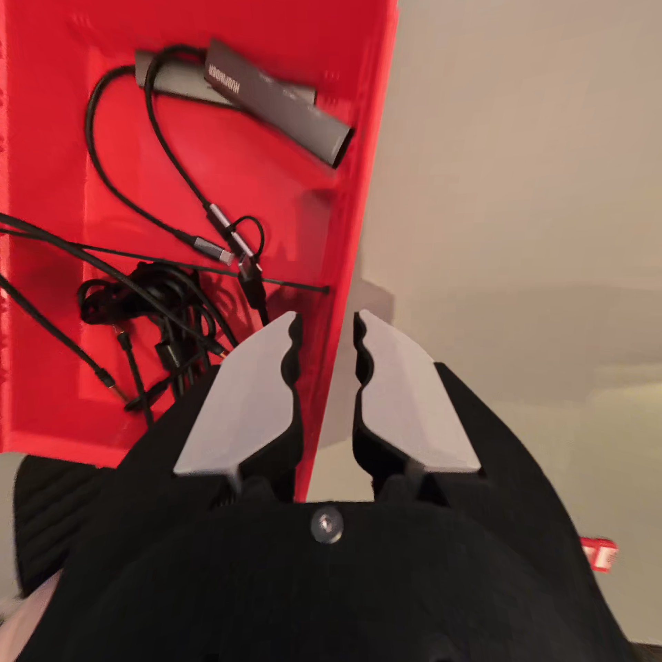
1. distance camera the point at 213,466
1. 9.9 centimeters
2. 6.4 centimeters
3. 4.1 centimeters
2
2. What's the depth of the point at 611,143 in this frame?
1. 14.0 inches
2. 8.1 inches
2
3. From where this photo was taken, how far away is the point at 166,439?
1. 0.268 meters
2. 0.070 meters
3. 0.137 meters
2
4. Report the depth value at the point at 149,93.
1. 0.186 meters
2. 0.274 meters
1
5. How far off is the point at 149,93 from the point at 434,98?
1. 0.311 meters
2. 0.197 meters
2
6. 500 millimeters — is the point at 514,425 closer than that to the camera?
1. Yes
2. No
1
